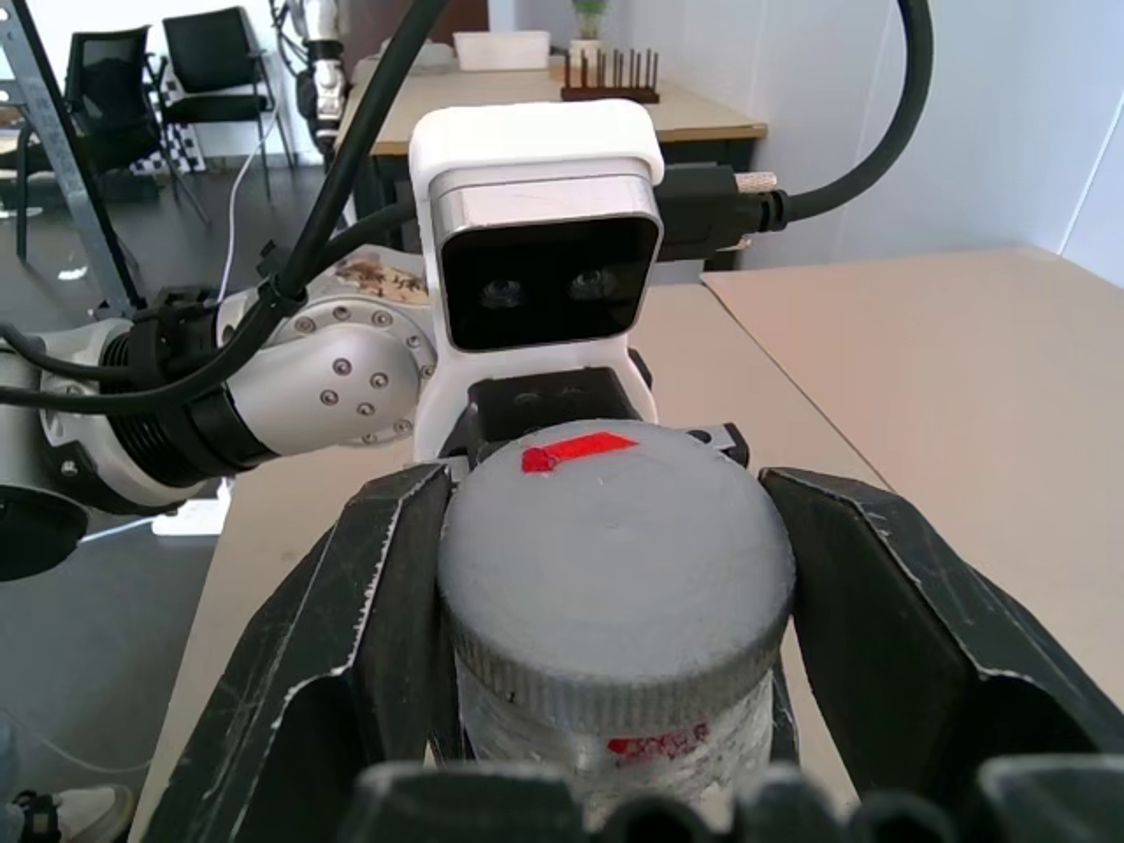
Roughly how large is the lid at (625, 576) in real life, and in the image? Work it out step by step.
Actual size ≈ 4.3 cm
Edge pixels: (439, 576), (792, 576)
Size in the image = 792 − 439 = 353 px
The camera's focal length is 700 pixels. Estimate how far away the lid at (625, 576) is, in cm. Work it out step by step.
Depth = focal length × actual size ÷ size in the image = 700 × 4.3 ÷ 353 = 8.5 cm
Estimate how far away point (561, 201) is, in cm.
12.5
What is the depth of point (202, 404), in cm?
22.0
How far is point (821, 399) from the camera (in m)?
0.515
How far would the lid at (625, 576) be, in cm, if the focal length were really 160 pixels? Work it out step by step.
Depth = focal length × actual size ÷ size in the image = 160 × 4.3 ÷ 353 = 1.9 cm
